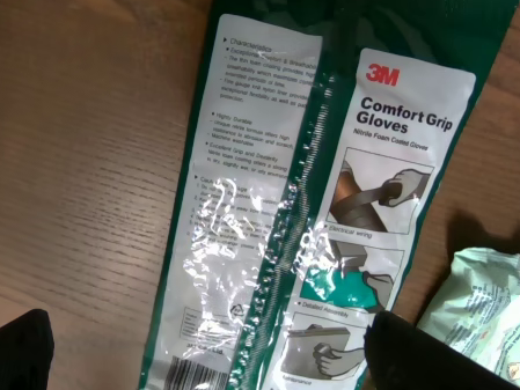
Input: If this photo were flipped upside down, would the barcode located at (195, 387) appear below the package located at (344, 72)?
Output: no
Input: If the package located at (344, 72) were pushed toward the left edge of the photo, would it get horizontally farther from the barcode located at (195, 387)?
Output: no
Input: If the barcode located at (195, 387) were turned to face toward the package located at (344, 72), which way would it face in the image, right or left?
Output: right
